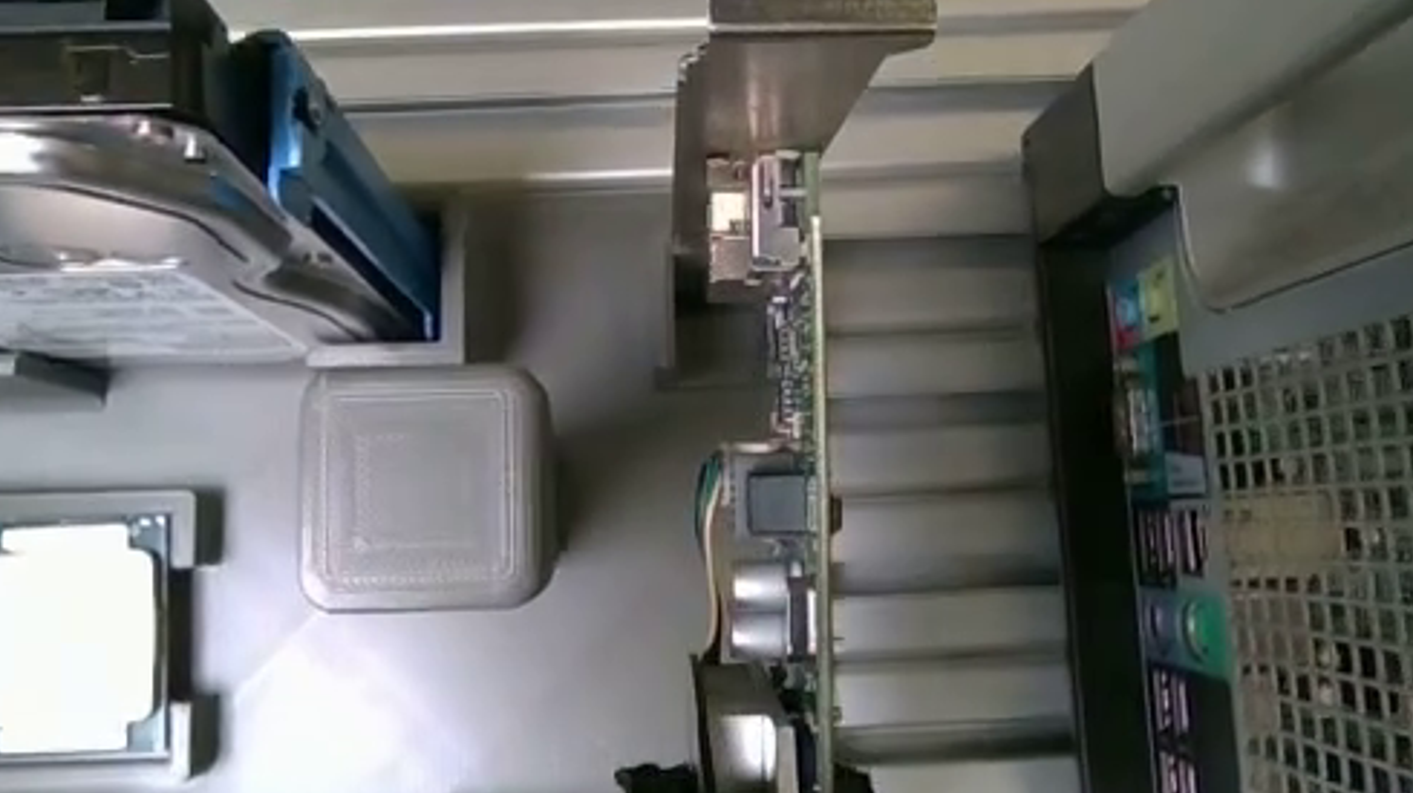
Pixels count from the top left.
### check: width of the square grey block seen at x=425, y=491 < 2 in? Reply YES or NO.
YES

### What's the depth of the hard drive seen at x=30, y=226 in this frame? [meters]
Approx. 0.152 m

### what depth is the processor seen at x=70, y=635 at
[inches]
Approx. 9.9 in

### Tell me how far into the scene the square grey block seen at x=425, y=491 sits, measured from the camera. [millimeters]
Approx. 132 mm

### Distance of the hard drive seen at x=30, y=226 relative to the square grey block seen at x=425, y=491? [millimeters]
Approx. 70 mm

